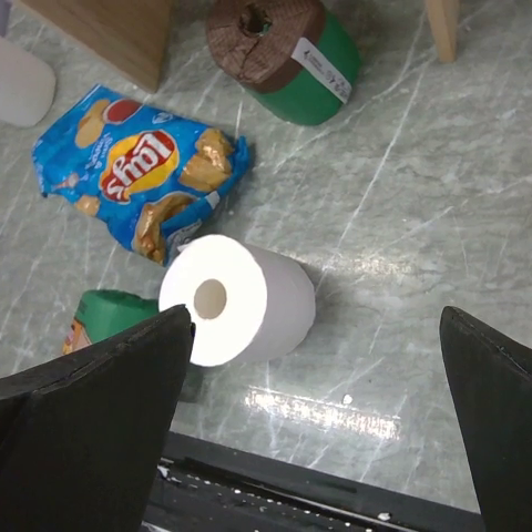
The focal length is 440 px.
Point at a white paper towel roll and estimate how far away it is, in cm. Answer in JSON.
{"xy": [246, 294], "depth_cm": 36.2}
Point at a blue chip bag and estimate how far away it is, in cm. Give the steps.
Location: (150, 171)
Opposite edges: (101, 218), (169, 113)
Size in pixels = √((169 - 101)² + (218 - 113)²) = 125 px
Real size ≈ 15.0 cm
Distance = focal length × real size / size in pixels = 440 × 15.0 / 125 = 52.8 cm
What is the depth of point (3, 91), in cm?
60.4
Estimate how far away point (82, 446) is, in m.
0.09
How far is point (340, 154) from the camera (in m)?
0.46
